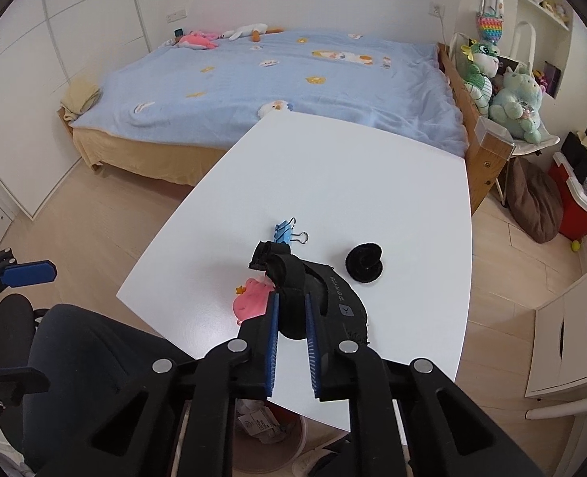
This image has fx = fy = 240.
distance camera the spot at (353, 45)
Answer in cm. around 92.2 centimeters
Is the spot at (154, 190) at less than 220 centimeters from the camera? yes
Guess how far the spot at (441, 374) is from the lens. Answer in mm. around 59 millimeters
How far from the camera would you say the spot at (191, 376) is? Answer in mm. around 67 millimeters
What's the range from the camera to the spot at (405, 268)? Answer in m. around 0.217 meters
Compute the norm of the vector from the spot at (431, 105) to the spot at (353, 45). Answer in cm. around 77.7 centimeters
